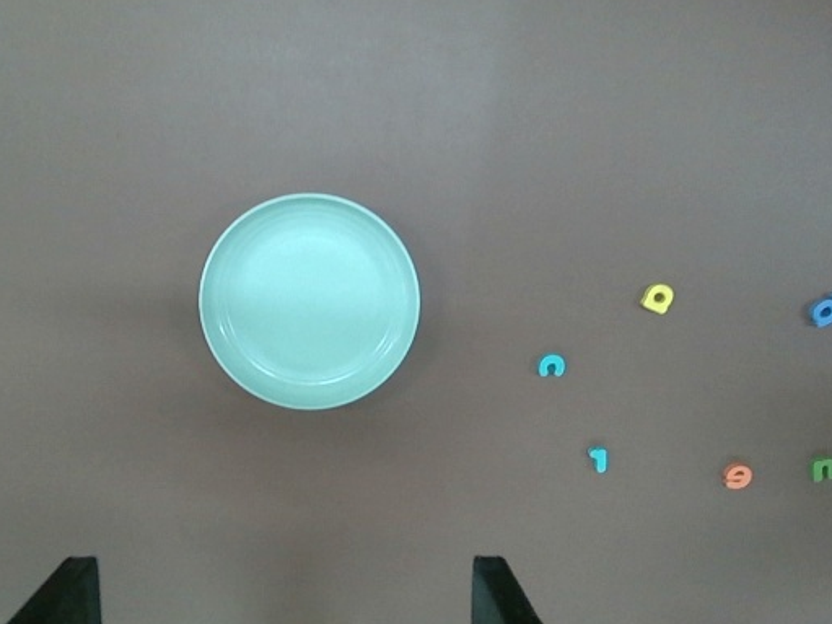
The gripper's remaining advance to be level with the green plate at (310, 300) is 430 mm.
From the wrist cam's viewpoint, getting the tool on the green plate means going up.
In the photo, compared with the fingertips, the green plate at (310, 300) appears higher.
